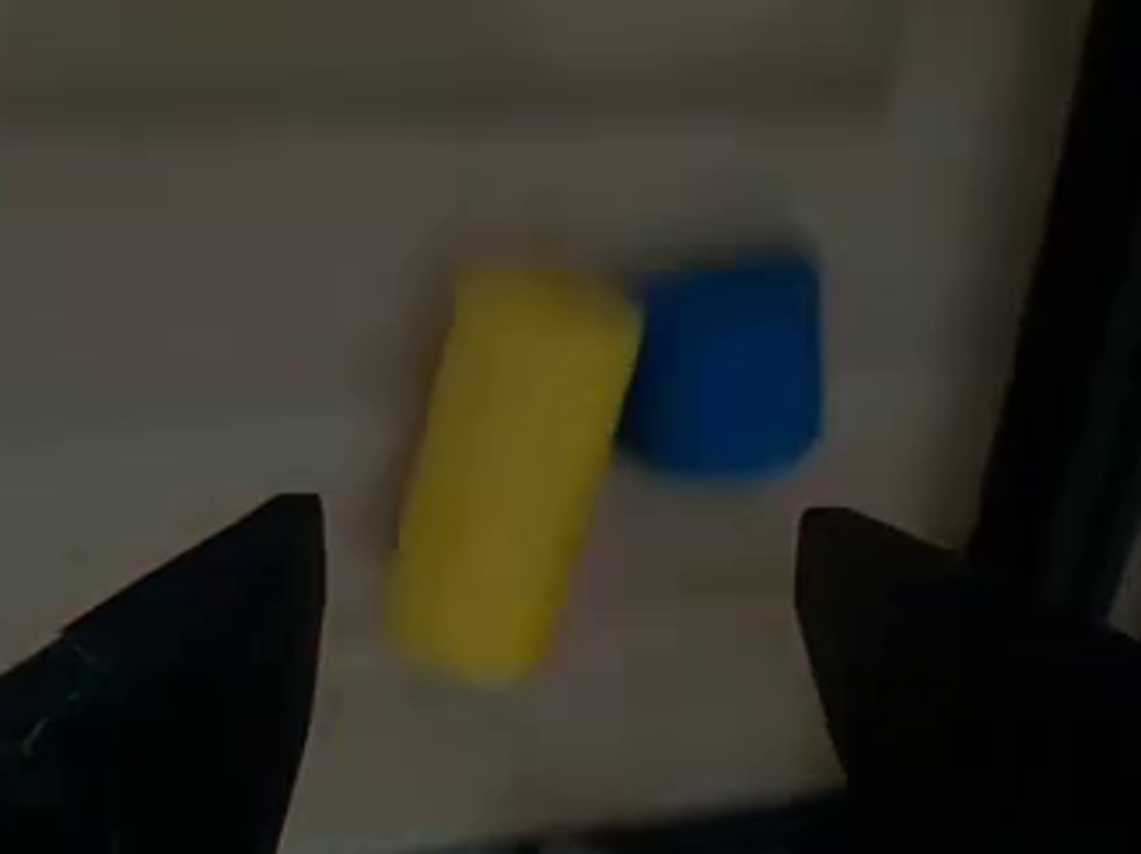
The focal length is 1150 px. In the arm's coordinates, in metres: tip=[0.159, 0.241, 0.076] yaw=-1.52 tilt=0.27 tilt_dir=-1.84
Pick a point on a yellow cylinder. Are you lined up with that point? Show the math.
Yellow cylinder: at (544, 337)
Where the gripper would land: (398, 241)
Gap right in the image ≈ 0.018 m
Gap up in the image ≈ -0.009 m
Image right, in the arm's axes = (cos(yaw), sin(yaw)) = (cos(-1.52), sin(-1.52)) = (0.051, -0.999)
Image up, in the arm's axes = (-sin(yaw), cos(yaw)) = (0.999, 0.051)
Move = gap right × image right + gap up × image up = 0.018 × (0.051, -0.999) + (-0.009) × (0.999, 0.051) = (-0.008, -0.018) m
Target = tip + move = (0.159, 0.241) + (-0.008, -0.018) = (0.151, 0.223) m
Length of the move = √((-0.008)² + (-0.018)²) = 0.01970 m
Lined up (within 0.02 m)? 0.01970 < 0.02, so yes
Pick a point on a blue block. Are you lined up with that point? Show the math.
Blue block: at (722, 397)
Where the gripper would land: (398, 241)
Gap right in the image ≈ 0.051 m
Gap up in the image ≈ -0.026 m
Image right, in the arm's axes = (cos(yaw), sin(yaw)) = (cos(-1.52), sin(-1.52)) = (0.051, -0.999)
Image up, in the arm's axes = (-sin(yaw), cos(yaw)) = (0.999, 0.051)
Move = gap right × image right + gap up × image up = 0.051 × (0.051, -0.999) + (-0.026) × (0.999, 0.051) = (-0.023, -0.052) m
Target = tip + move = (0.159, 0.241) + (-0.023, -0.052) = (0.136, 0.189) m
Length of the move = √((-0.023)² + (-0.052)²) = 0.057 m
Lined up (within 0.02 m)? 0.057 ≥ 0.02, so no
